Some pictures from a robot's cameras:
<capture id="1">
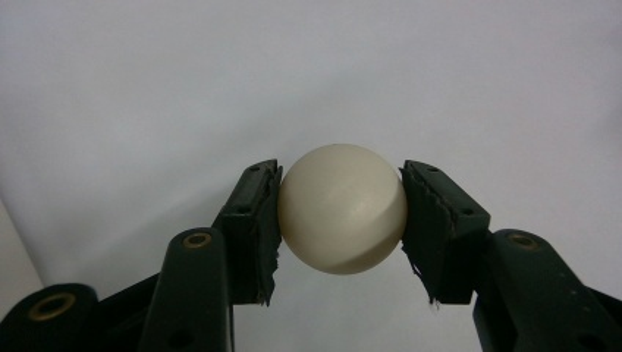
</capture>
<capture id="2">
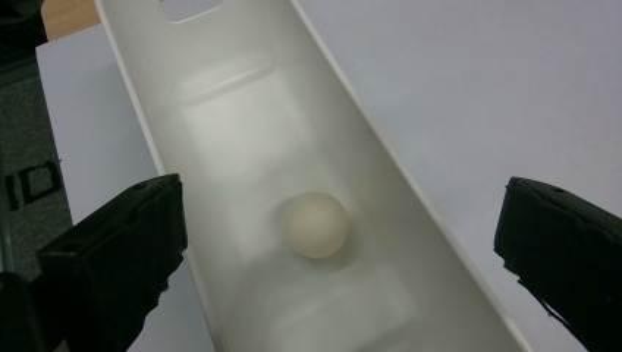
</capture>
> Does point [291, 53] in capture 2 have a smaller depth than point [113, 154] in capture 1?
Nope.
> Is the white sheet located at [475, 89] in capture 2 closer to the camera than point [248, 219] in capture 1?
Nope.
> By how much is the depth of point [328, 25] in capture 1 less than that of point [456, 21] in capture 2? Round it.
0.05 m.
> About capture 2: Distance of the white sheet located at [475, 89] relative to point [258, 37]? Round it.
0.18 m.
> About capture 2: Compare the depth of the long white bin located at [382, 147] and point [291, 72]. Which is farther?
Point [291, 72].
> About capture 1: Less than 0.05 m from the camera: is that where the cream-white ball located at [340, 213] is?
Nope.
